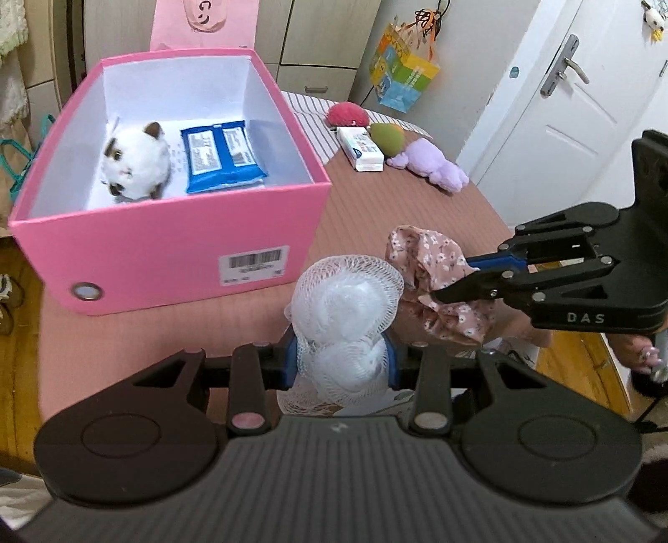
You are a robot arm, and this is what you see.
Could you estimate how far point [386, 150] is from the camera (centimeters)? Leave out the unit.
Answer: 41.0
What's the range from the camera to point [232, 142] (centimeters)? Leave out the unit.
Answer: 32.7
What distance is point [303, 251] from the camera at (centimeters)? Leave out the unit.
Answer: 22.6
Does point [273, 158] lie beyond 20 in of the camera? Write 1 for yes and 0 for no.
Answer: 0
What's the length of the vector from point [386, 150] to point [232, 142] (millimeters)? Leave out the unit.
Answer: 207
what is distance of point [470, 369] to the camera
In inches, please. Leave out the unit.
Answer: 3.4
